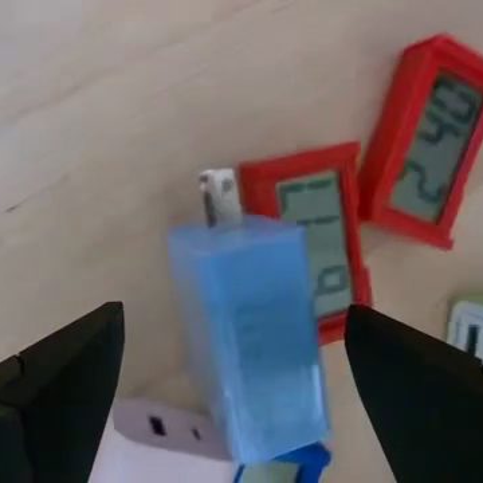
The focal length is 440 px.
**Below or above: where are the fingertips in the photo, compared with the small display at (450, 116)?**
below

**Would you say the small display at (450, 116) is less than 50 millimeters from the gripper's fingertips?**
no

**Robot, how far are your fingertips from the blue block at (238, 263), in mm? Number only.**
19

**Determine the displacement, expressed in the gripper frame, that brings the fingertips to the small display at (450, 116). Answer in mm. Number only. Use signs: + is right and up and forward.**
76, 47, 56

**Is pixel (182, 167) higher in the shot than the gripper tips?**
yes

